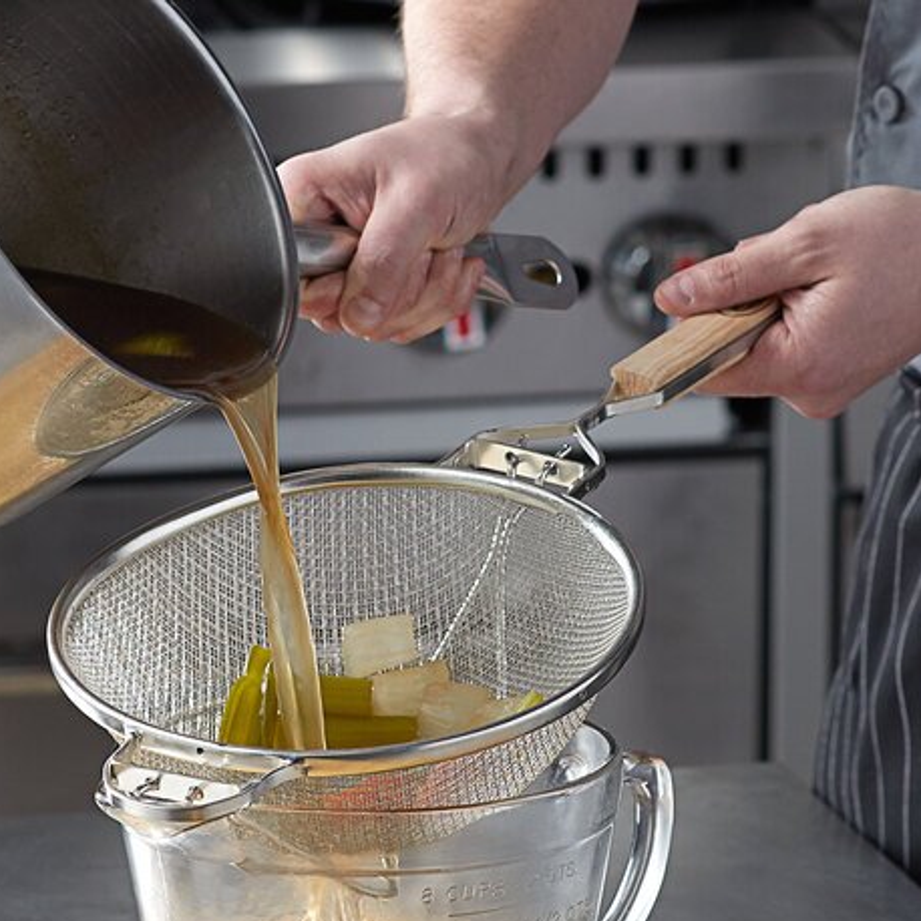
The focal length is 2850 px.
Let me know the depth of the mesh strainer located at 362,566. In feet, please.
4 ft
distance camera the spot at 53,89
In feet, please.
3 ft
Tell me the distance from the camera to the spot at 487,459. In feet, please.
4 ft
How distant is the mesh strainer located at 362,566 from the spot at 885,726 in feet?
1 ft
Estimate the camera's range to the spot at 387,318. In feet, please.
4 ft
What's the camera's distance to the spot at 885,726 in feet?
5 ft
